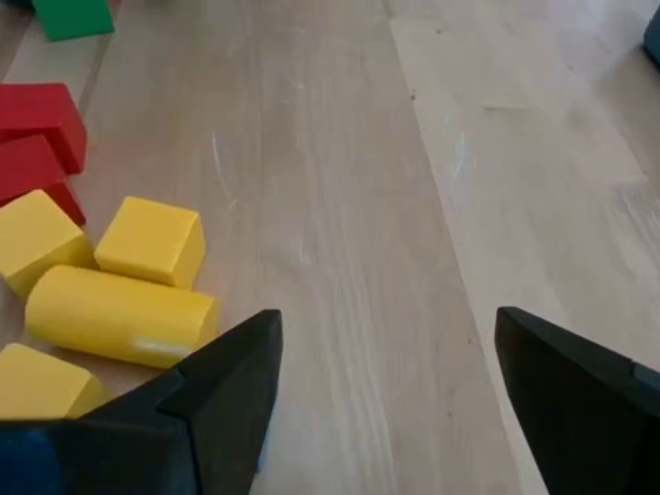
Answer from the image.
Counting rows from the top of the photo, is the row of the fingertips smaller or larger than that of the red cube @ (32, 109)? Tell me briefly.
The row number is larger for the fingertips.

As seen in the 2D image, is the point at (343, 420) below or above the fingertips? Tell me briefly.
In the 2D image, the point at (343, 420) is below the fingertips.

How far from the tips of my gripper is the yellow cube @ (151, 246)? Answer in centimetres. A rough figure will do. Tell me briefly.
Around 10 cm, I'd say.

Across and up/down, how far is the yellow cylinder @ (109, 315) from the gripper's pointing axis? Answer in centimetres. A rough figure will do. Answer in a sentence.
The gripper should go 9 cm left and 2 cm down.

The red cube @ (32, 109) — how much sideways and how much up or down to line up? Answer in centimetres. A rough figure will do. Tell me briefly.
15 cm left and 4 cm up.

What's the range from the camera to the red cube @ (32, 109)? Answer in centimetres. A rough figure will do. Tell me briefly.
Around 20 cm.

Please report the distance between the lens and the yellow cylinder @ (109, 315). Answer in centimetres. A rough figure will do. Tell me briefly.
About 16 cm from the camera.

